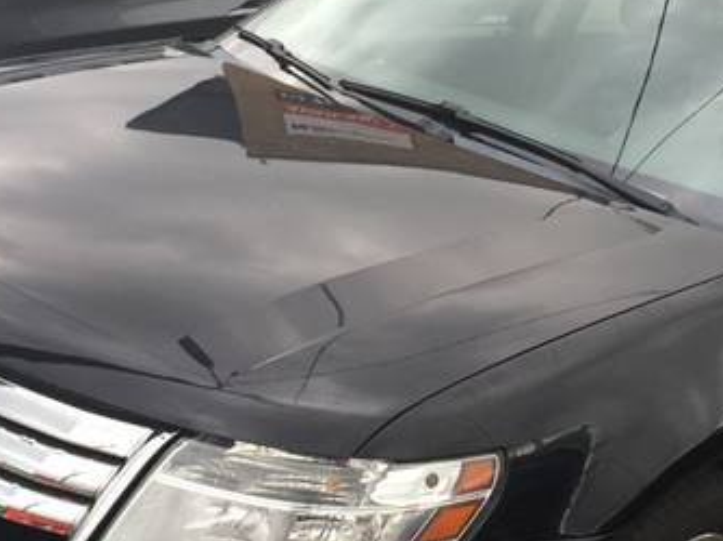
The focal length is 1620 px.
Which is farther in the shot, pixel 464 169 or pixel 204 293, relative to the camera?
pixel 464 169

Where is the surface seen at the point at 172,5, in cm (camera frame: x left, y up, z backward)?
(59, 84, -530)

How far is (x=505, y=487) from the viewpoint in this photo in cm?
228

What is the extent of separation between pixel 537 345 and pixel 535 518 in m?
0.27

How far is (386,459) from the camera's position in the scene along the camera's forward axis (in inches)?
86.7

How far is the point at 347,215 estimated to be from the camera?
9.02 ft

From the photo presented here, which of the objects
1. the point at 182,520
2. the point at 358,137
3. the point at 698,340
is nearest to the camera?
the point at 182,520

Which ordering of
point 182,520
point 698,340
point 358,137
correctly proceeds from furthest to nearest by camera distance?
point 358,137, point 698,340, point 182,520

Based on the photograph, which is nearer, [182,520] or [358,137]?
[182,520]

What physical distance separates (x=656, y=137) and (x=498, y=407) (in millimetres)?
1092

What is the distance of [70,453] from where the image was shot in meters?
2.22

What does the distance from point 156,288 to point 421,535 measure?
0.56 meters

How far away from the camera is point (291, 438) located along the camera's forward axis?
2.19 m

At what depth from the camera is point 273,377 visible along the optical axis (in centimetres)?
227

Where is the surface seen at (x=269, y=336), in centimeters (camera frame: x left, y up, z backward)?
(13, -10, -235)

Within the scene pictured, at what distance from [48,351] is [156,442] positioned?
8.7 inches

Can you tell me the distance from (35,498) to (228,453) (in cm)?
27

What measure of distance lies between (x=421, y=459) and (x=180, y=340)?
0.39 metres

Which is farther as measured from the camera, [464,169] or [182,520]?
[464,169]

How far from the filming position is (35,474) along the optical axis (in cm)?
223

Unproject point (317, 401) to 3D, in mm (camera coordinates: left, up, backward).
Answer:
(61, -181, -2233)

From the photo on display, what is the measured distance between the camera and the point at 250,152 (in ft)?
9.80

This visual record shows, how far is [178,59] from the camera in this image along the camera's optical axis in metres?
3.61
